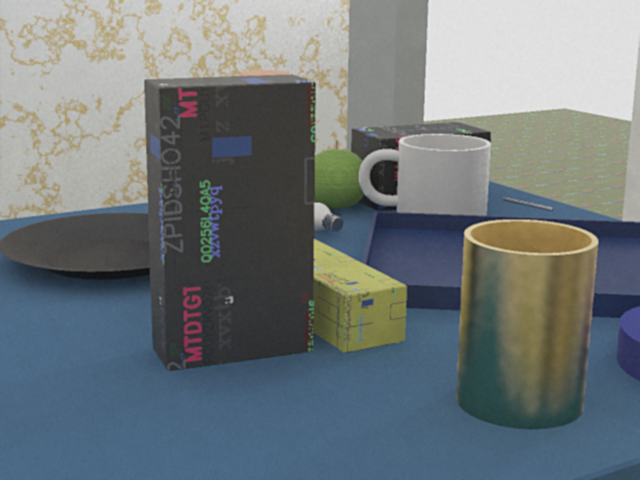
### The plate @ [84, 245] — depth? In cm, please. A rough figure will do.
89 cm

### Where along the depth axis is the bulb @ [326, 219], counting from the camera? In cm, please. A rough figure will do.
93 cm

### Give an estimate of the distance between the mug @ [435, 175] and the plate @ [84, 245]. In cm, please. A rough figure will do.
31 cm

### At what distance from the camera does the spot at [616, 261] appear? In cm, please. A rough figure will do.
87 cm

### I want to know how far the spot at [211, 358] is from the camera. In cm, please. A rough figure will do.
65 cm

